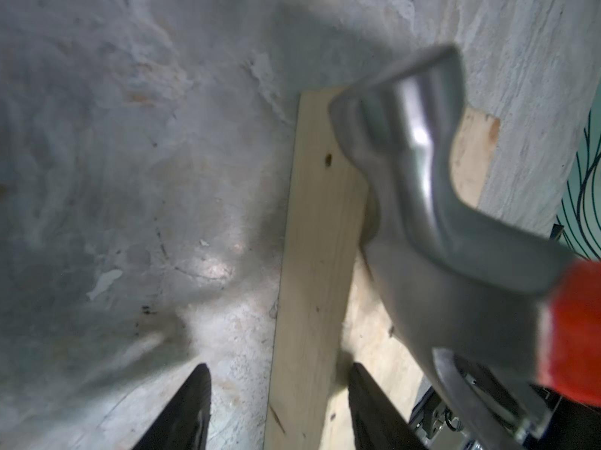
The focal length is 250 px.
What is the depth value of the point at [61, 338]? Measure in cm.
6.8 cm
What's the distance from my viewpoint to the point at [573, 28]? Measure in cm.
23.2 cm
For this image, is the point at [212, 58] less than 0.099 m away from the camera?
yes
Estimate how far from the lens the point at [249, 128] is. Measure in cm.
8.5 cm
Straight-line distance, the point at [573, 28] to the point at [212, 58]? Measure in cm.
31.3 cm
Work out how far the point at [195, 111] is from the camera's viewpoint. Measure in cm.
7.4 cm
